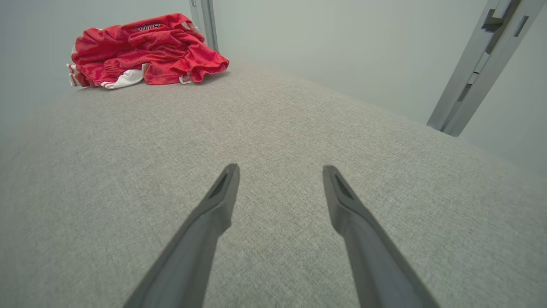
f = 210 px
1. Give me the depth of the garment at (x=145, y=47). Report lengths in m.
It's roughly 0.361 meters from the lens.
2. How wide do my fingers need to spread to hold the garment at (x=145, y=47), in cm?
Looks like 10.9 centimeters.
